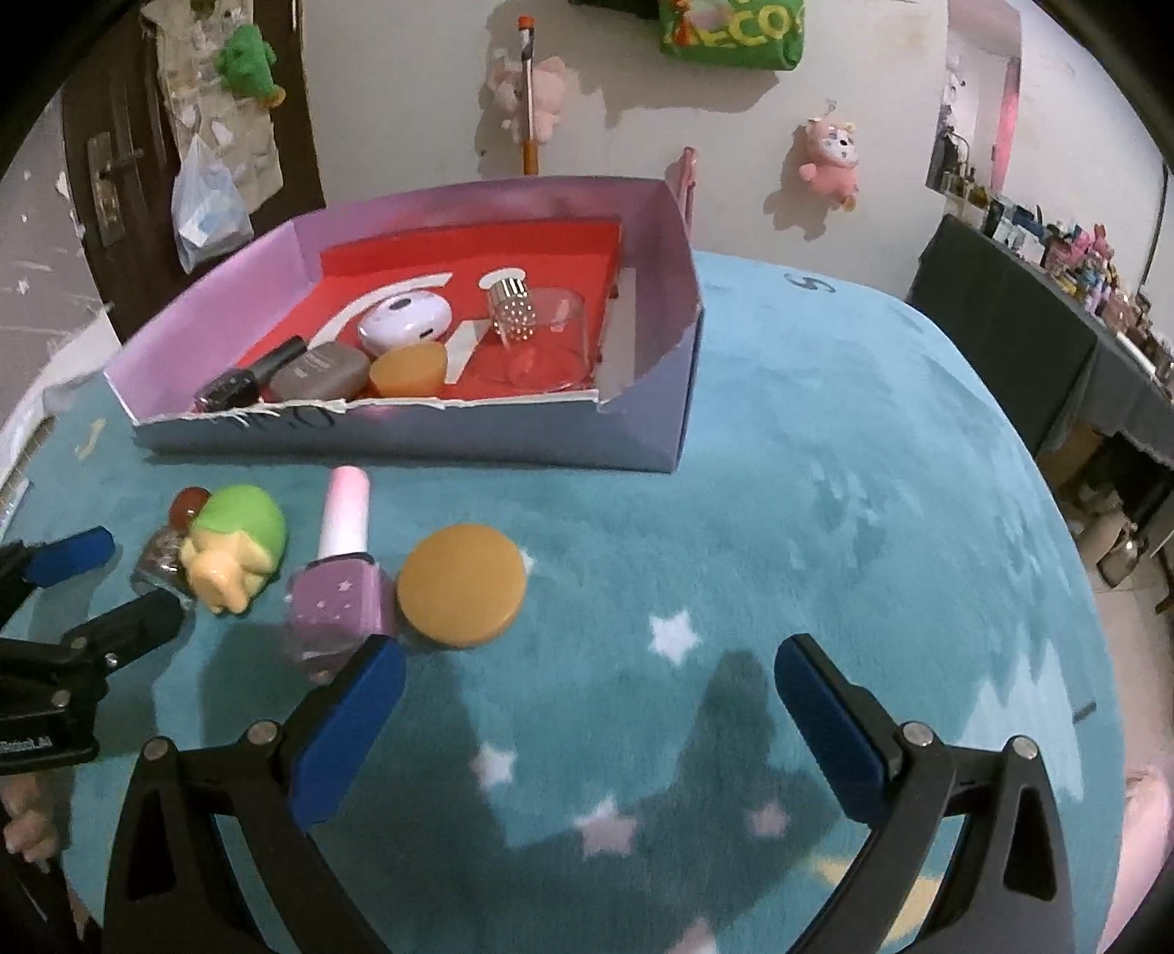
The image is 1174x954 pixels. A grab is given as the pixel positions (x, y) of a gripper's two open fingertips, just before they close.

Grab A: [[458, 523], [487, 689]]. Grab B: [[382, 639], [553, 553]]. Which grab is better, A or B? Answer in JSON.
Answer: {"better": "A", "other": "blocked"}

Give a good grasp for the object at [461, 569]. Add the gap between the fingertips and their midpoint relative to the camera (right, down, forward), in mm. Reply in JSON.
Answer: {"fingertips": [[440, 700], [492, 511]], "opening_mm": 66, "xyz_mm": [-37, 26, 131]}

